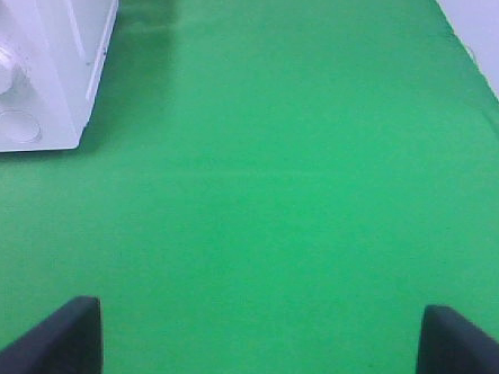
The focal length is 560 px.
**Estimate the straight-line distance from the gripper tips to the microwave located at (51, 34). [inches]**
16.2 inches

